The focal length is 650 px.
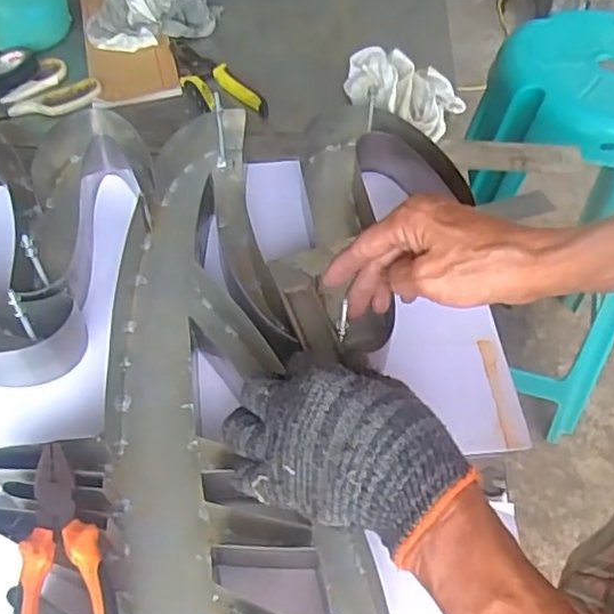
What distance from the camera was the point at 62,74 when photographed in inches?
29.11

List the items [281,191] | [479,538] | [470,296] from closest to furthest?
[479,538], [470,296], [281,191]

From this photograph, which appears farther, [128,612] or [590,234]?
[128,612]

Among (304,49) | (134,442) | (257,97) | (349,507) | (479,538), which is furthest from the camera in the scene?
(304,49)

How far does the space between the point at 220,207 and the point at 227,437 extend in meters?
0.293

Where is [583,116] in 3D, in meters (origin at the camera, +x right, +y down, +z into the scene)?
(0.342, -0.235, 0.808)

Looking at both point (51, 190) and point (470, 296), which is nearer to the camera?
point (470, 296)

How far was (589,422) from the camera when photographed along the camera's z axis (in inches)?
51.45

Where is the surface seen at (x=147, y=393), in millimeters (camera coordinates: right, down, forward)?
(-124, 67, 503)

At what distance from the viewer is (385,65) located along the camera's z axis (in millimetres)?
656

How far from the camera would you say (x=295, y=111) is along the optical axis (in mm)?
711

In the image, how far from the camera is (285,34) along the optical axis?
805 mm

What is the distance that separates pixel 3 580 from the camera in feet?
1.397

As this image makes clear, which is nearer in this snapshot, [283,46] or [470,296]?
[470,296]

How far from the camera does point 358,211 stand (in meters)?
0.612

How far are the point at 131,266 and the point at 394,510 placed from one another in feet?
1.094

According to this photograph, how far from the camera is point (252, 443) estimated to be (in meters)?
0.379

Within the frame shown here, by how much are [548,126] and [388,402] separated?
0.587m

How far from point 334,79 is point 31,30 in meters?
0.368

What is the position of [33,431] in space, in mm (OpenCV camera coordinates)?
(-207, 94, 486)

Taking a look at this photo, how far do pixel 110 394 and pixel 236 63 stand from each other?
1.436ft

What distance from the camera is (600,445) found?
128.5cm

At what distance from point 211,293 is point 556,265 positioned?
11.13 inches
